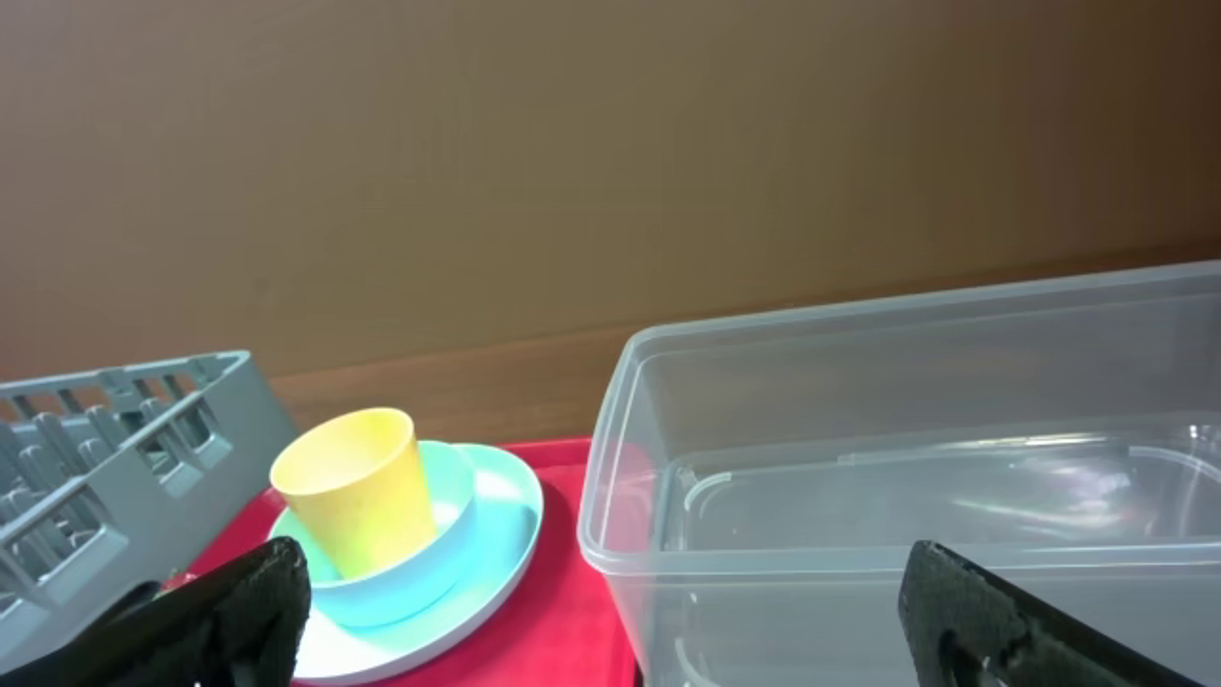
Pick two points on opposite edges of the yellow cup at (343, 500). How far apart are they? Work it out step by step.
True size: about 6.4 cm
Edge pixels: (301, 522), (421, 462)
Apparent size = sqrt((421 - 301)^2 + (522 - 462)^2) = 134 px
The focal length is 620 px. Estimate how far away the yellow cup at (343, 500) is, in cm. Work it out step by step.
Distance = focal length * true size / apparent size = 620 * 6.4 / 134 = 29.6 cm
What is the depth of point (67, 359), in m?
0.725
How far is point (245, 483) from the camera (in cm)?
45.2
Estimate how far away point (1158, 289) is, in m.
0.308
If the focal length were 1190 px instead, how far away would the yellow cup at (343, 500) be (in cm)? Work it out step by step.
Distance = focal length * true size / apparent size = 1190 * 6.4 / 134 = 56.8 cm
